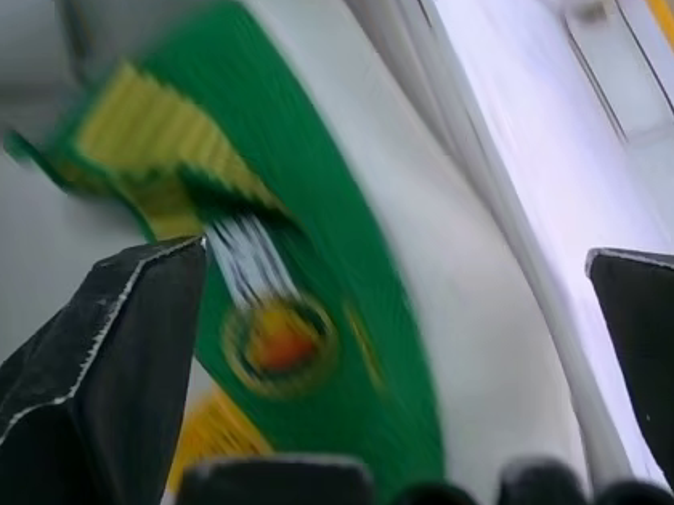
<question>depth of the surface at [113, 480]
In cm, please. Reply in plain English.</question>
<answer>6.6 centimetres from the camera.</answer>
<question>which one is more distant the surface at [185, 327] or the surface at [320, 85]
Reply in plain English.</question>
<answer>That's the surface at [320, 85].</answer>
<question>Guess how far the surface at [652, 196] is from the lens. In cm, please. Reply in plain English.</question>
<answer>The depth is 19.3 centimetres.</answer>
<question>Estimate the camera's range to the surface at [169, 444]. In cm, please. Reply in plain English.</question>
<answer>The camera is 8.3 centimetres from the surface at [169, 444].</answer>
